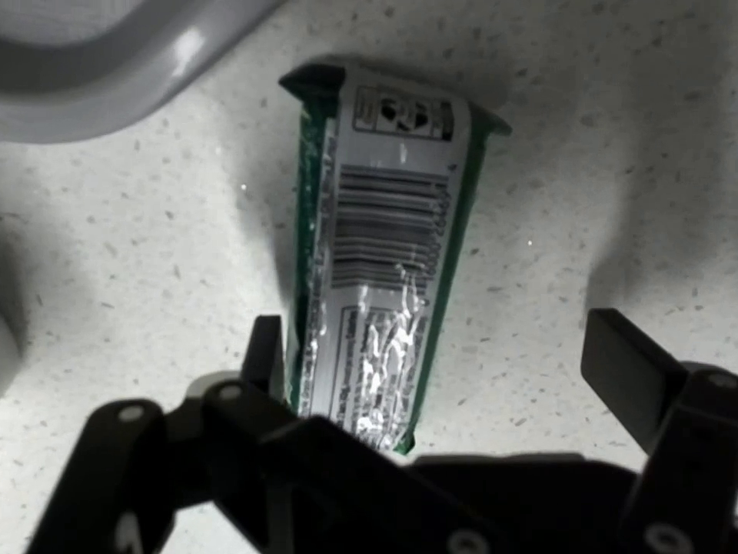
| est. distance the gray tray at x=61, y=100 to the green candy bar at x=380, y=253 | 0.083 meters |
| the green candy bar at x=380, y=253 camera distance | 0.140 meters |
| range to the gray tray at x=61, y=100 | 0.125 meters |
| point x=125, y=284 → point x=34, y=149 length | 0.046 meters |
| measured depth of point x=34, y=149 | 0.148 meters |
